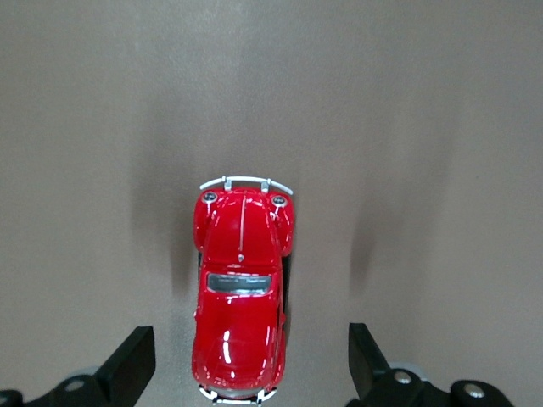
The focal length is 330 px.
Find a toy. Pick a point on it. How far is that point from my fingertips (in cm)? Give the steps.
Where the fingertips would meet: pixel (253, 331), depth: about 16.4 cm
Toy: pixel (239, 298), depth: about 13.8 cm
Forward = object depth - fingertip depth = 13.8 - 16.4 = -2.6 cm
Right of the fingertips: about -0.4 cm
Down from the fingertips: about -2.4 cm
Straight-line distance = sqrt(forward^2 + right^2 + down^2) = sqrt((-2.6)^2 + (-0.4)^2 + (-2.4)^2) = 3.6 cm
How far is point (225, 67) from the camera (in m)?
0.150
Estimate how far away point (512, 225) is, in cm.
16.8
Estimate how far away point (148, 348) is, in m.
0.145
